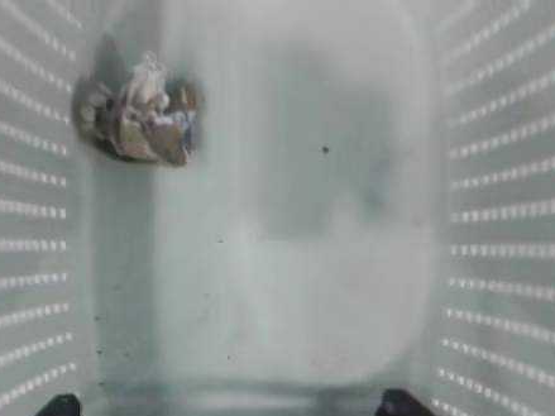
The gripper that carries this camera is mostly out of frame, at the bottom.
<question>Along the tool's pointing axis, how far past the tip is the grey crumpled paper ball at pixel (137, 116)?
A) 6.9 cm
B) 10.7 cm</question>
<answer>B) 10.7 cm</answer>
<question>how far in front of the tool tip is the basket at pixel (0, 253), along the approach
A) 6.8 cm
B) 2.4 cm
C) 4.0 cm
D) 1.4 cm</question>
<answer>A) 6.8 cm</answer>
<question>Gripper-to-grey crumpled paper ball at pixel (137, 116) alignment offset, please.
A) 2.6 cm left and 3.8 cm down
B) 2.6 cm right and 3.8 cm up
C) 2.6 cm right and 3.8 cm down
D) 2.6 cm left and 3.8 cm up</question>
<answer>D) 2.6 cm left and 3.8 cm up</answer>
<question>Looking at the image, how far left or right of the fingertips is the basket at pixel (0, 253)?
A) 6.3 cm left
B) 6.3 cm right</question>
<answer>A) 6.3 cm left</answer>
